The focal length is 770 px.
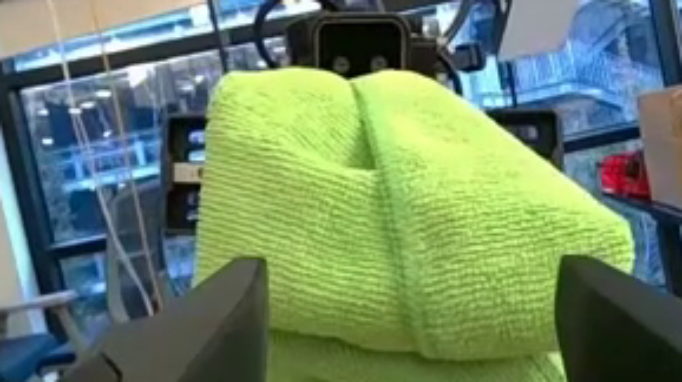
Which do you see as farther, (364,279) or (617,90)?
(617,90)

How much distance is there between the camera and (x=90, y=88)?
3.588m

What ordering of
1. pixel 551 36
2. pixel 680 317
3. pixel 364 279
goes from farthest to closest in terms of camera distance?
1. pixel 551 36
2. pixel 364 279
3. pixel 680 317

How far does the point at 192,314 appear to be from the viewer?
83 millimetres

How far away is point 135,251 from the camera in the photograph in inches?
128.11

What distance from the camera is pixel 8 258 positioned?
3483 mm

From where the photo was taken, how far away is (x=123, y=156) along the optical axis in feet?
11.895

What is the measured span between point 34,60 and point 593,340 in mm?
3827

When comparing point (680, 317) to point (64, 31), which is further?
point (64, 31)

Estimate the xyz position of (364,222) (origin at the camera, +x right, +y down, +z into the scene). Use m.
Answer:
(0.006, 0.007, 0.179)

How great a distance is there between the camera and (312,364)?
0.188m

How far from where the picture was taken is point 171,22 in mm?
3525

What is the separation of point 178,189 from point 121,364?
0.287 m

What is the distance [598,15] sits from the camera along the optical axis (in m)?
3.459

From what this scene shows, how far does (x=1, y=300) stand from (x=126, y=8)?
1.441 meters

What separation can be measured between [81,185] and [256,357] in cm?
377.9

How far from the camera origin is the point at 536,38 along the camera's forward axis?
3.308m

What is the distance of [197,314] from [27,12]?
151.12 inches

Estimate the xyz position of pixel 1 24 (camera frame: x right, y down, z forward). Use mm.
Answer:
(-1589, -780, 3545)

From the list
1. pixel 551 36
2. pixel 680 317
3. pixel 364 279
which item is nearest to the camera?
pixel 680 317

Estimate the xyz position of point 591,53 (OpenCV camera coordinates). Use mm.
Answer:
(1158, -641, 3489)
